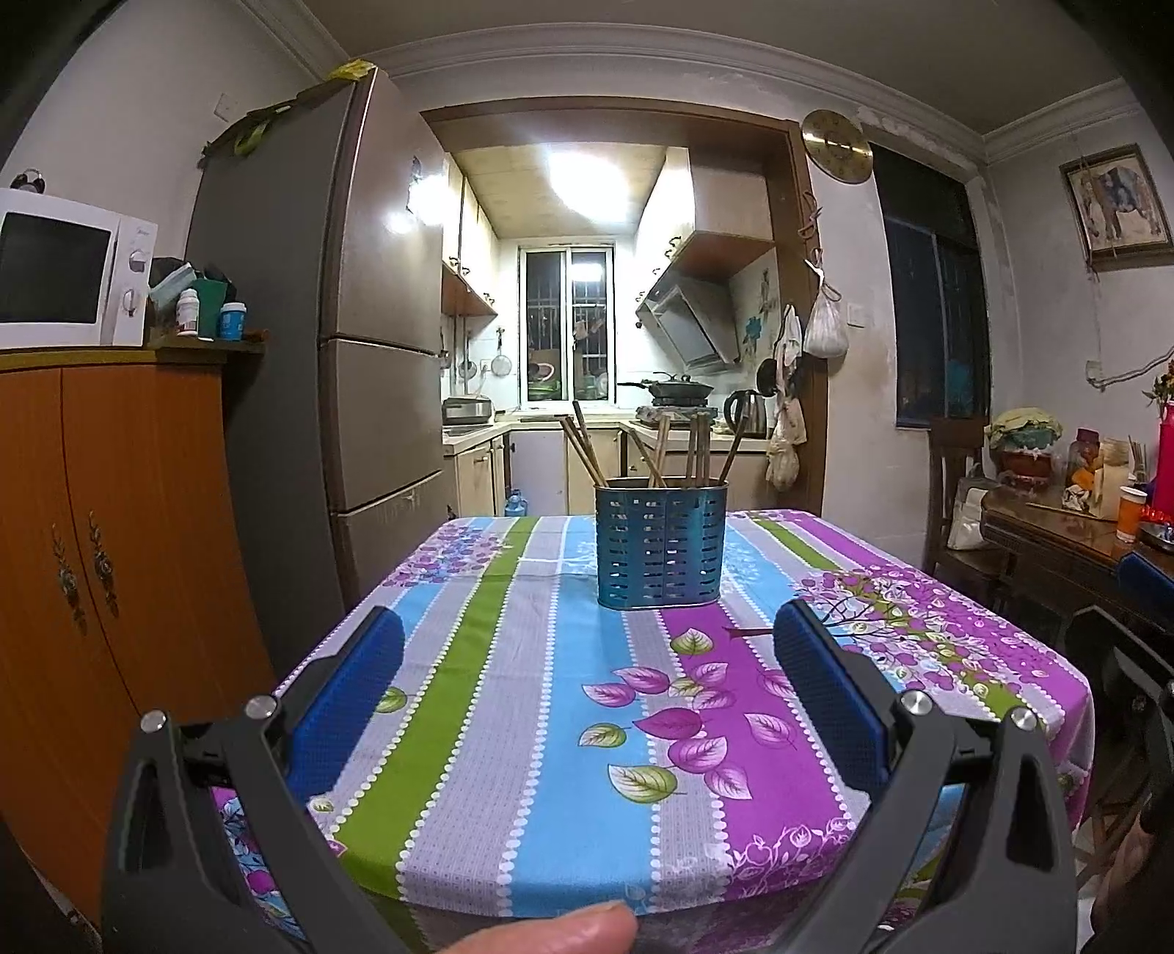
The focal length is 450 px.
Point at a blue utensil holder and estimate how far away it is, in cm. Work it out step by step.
Pixel: (658, 538)
Edge pixels: (596, 543), (723, 543)
Apparent size = 723 - 596 = 127 px
True size: about 14.5 cm
Depth = focal length * true size / apparent size = 450 * 14.5 / 127 = 51.4 cm
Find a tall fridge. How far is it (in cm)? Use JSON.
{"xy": [332, 428], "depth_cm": 77.3}
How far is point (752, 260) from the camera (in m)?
1.902
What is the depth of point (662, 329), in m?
2.991
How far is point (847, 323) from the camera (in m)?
1.389
